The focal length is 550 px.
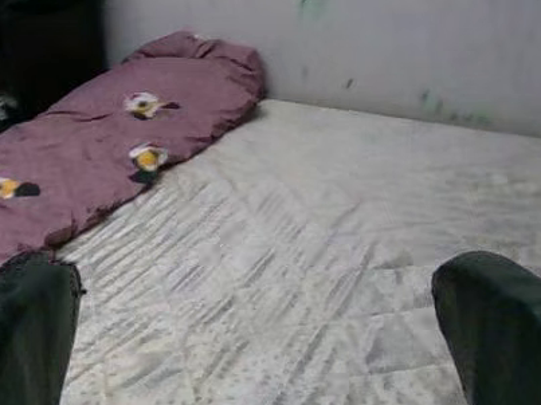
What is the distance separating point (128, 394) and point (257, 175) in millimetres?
575

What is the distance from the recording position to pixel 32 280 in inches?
3.09

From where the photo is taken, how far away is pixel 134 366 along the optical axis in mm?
620

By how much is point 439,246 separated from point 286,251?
23.3 cm

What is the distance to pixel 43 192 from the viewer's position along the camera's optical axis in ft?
3.257

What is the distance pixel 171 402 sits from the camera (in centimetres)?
57.3

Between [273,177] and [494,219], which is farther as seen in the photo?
[273,177]

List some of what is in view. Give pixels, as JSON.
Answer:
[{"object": "scuffed wall", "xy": [434, 16]}]

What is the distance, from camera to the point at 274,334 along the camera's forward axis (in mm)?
672

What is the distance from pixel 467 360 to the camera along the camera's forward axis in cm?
9.6

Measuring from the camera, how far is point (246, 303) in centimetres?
72.5

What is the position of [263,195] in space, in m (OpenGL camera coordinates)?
(-0.014, 0.012, -1.000)

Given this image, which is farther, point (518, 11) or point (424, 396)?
point (518, 11)

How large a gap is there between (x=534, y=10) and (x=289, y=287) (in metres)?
0.821

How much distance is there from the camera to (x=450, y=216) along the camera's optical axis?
93.7cm

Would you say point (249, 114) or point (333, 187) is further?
point (249, 114)

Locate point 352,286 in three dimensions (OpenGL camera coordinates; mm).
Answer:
(111, -116, -763)

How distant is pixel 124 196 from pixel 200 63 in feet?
1.890
